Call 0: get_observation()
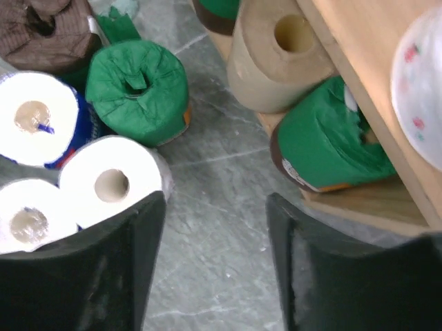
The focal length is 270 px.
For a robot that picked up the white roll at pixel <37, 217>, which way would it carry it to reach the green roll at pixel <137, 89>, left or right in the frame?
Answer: Right.
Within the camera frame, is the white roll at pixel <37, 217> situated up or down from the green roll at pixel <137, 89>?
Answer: Down.
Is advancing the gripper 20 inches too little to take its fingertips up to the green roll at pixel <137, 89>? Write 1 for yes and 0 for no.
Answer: 0
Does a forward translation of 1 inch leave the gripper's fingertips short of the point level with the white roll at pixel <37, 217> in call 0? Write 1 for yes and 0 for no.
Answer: 1
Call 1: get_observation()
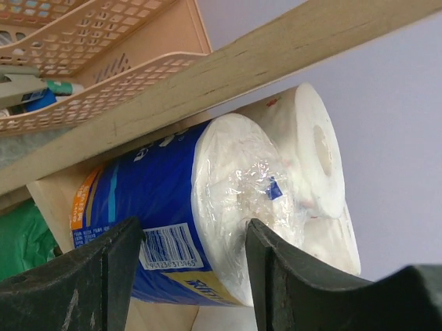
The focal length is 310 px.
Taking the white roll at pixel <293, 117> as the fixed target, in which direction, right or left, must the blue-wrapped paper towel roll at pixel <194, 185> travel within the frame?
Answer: Right.
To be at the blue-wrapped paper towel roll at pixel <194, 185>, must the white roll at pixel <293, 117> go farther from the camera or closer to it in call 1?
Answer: Closer.
